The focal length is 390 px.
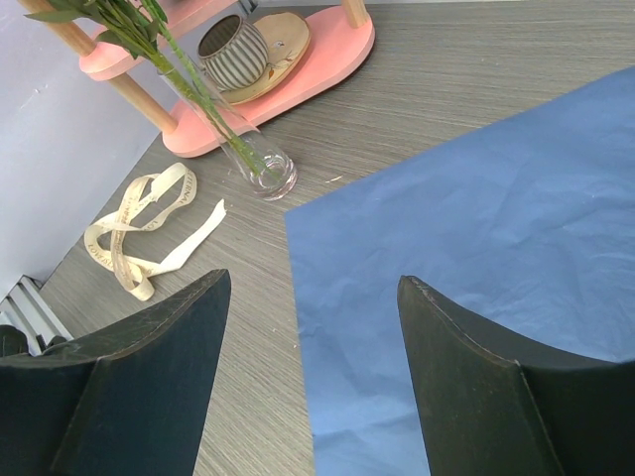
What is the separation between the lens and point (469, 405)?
8.0cm

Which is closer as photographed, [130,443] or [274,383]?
[130,443]

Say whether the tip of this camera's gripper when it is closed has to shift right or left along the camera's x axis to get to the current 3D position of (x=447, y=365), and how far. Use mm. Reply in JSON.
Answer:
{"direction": "right", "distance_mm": 34}

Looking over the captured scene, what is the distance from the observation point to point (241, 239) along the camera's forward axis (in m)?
0.52

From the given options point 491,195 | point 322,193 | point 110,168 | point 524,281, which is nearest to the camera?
point 524,281

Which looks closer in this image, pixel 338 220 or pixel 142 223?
pixel 338 220

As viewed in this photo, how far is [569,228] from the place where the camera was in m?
0.35

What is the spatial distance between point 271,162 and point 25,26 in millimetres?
460

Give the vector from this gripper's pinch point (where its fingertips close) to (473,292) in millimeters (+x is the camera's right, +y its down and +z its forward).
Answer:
(148, 33, 215)

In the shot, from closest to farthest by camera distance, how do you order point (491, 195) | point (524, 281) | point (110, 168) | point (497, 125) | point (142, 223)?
point (524, 281) → point (491, 195) → point (497, 125) → point (142, 223) → point (110, 168)

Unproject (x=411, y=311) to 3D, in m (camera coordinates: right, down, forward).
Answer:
(0.031, 0.025, 0.129)

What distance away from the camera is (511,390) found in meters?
0.06

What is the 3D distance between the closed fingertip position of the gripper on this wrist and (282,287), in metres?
0.31

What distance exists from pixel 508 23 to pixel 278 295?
0.45m

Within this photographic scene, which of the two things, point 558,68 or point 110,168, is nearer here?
point 558,68

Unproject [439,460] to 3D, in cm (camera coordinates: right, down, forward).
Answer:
(3.1, 5.8, 10.0)

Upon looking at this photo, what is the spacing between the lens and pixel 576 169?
1.230 ft

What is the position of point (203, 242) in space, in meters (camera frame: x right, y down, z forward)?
(-0.163, 0.007, 0.551)

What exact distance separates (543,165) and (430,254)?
0.477 feet

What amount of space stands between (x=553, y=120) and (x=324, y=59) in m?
0.33

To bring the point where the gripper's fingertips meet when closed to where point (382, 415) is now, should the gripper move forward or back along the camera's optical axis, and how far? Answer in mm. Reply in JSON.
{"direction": "forward", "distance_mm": 199}

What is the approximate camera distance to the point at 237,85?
0.59 metres

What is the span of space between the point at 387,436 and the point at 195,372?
0.28 metres

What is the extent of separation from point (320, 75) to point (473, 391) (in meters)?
0.56

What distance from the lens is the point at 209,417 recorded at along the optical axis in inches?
16.57

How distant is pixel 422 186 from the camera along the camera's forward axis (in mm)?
441

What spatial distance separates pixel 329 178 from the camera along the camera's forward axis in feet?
1.65
